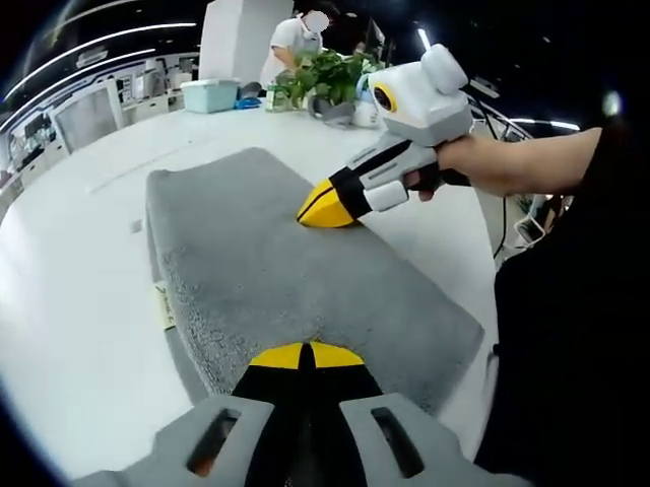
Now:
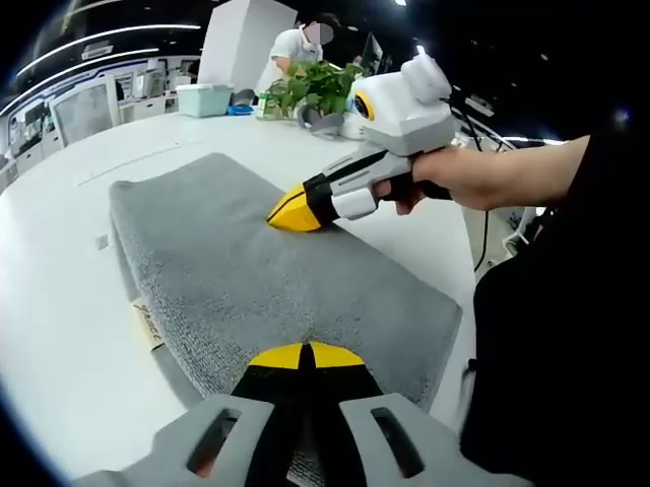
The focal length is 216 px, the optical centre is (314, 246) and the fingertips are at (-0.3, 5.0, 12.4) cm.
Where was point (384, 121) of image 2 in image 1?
[407, 113]
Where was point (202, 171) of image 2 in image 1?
[238, 165]
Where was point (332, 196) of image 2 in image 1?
[364, 190]
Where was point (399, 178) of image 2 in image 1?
[427, 168]
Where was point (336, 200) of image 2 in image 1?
[369, 194]
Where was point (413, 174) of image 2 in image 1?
[439, 163]
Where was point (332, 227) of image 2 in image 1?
[357, 223]
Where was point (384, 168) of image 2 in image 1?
[412, 160]
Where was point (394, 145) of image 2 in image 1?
[419, 136]
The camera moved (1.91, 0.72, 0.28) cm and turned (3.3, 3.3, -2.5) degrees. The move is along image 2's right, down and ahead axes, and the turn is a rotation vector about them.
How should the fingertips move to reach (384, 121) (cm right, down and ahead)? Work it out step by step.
Same point in image 1: (407, 113)
Lens distortion: too large to triangulate
Estimated depth ≈ 13.1 cm
Right of the camera ≈ 5.1 cm
Down from the camera ≈ -9.1 cm
From the fingertips = (right, down, depth) - fingertips = (5.1, -9.1, 13.1) - (-0.3, 5.0, 12.4) = (5.4, -14.1, 0.7) cm
Between the fingers? no
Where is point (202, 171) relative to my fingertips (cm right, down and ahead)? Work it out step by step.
Same point in image 1: (238, 165)
Lens distortion: too large to triangulate
Estimated depth ≈ 23.7 cm
Right of the camera ≈ -14.3 cm
Down from the camera ≈ -9.5 cm
From the fingertips = (right, down, depth) - fingertips = (-14.3, -9.5, 23.7) - (-0.3, 5.0, 12.4) = (-14.0, -14.5, 11.3) cm
Between the fingers? no
